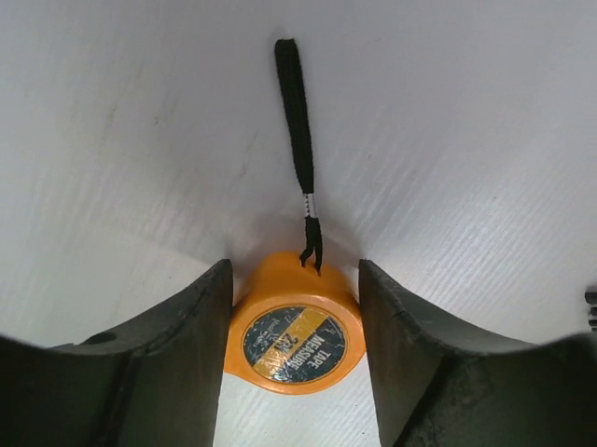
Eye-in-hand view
range to the round orange tape measure from gripper tips = 1.1 inches
